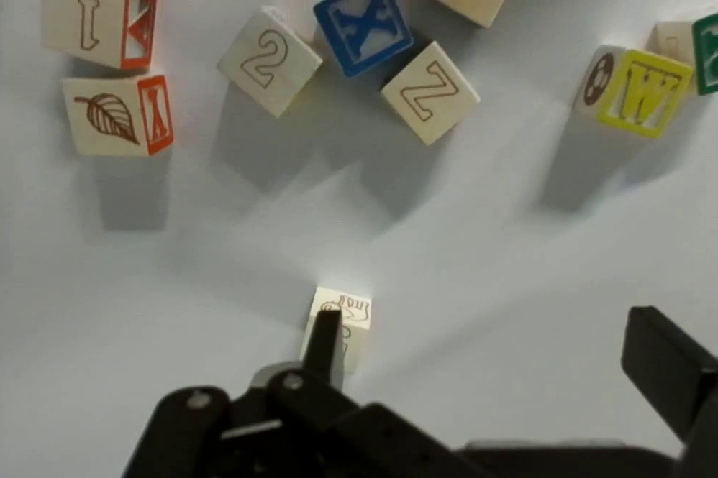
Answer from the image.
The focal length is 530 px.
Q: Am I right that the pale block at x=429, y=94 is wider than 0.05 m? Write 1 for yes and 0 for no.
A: 0
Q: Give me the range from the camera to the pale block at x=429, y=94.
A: 20.7 cm from the camera.
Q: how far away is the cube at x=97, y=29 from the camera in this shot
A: It's about 18.9 cm away.
